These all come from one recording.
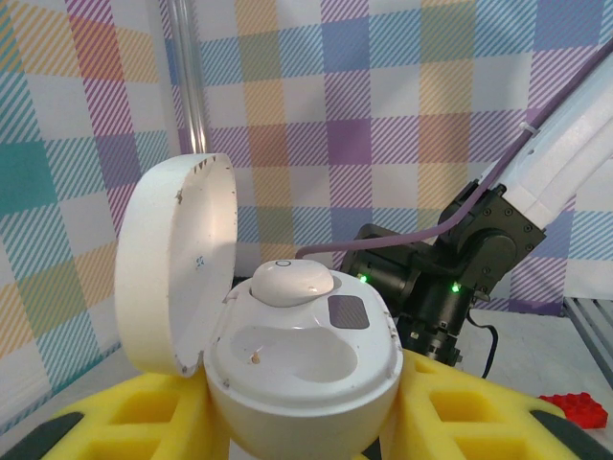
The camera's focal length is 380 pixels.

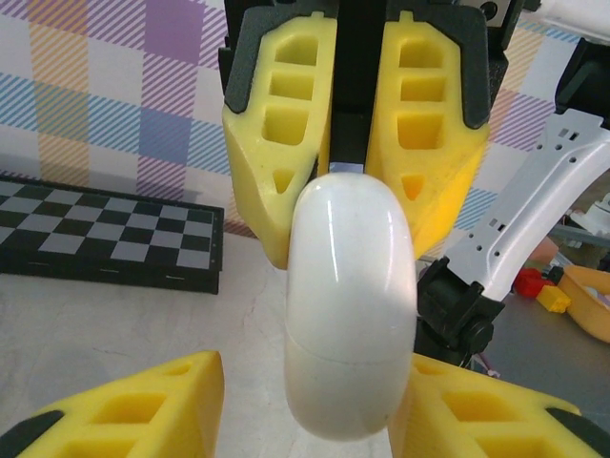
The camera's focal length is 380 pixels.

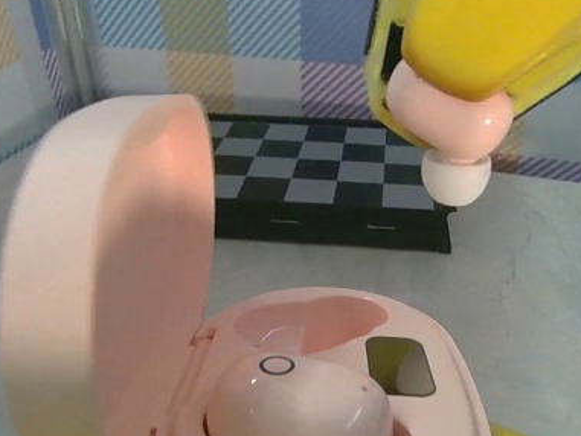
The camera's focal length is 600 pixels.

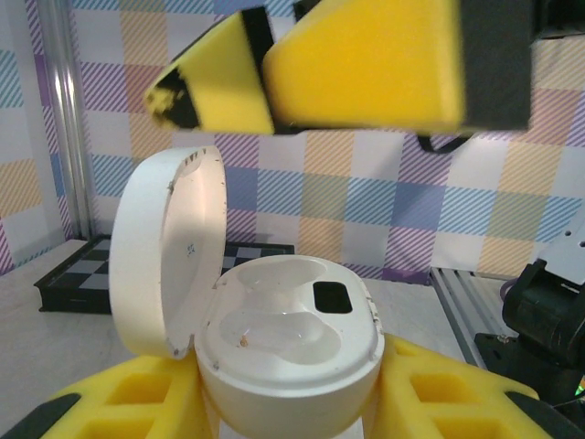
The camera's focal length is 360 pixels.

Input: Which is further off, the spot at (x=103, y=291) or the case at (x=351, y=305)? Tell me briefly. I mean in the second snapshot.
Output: The spot at (x=103, y=291), I'd say.
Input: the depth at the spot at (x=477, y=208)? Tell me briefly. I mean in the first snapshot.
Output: Close to 12.4 inches.
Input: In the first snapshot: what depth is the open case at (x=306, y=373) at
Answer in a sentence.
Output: It's about 2.6 inches away.
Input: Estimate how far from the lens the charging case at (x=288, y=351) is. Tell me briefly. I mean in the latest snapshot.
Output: Roughly 2.5 inches from the viewpoint.
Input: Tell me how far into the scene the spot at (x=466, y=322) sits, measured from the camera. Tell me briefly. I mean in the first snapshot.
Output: Depth: 24.8 inches.
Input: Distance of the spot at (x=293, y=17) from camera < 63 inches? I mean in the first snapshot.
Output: Yes.
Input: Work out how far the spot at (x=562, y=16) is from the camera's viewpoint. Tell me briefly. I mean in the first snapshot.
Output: Estimated at 22.8 inches.
